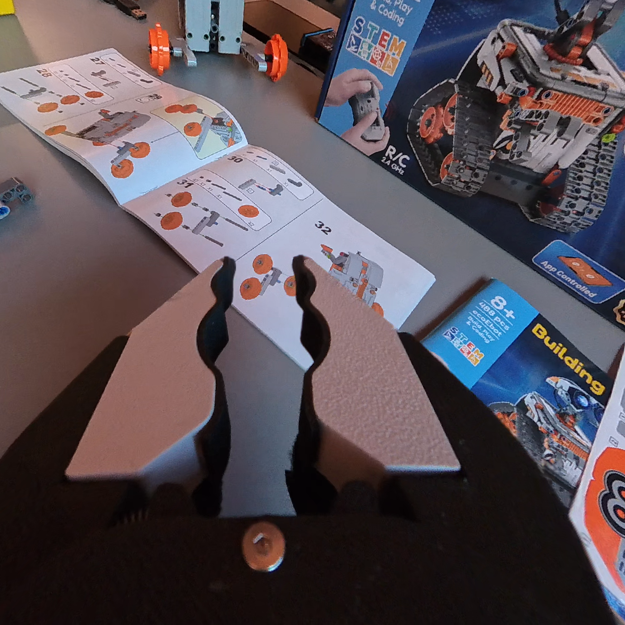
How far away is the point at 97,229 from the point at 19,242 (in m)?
0.042

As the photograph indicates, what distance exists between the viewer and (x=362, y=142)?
0.327 m

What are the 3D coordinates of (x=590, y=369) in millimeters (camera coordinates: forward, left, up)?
(259, -173, -35)

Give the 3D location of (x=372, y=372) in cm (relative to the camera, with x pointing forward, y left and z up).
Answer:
(8.6, -1.3, -1.3)

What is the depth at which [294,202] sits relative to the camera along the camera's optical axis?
0.267 meters

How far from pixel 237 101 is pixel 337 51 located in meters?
0.100

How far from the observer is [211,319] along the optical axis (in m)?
0.098

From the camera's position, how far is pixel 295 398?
0.192m

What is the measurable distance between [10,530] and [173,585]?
2.9cm

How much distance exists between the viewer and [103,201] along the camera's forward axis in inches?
8.77

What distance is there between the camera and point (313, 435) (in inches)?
2.93

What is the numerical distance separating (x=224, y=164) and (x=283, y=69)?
6.11 inches

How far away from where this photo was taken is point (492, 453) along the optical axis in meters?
0.072

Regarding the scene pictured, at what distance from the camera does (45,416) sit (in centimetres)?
6.8

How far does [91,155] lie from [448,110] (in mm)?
251

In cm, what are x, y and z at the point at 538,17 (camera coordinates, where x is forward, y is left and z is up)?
(21.6, -12.6, 16.9)

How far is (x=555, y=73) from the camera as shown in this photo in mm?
226
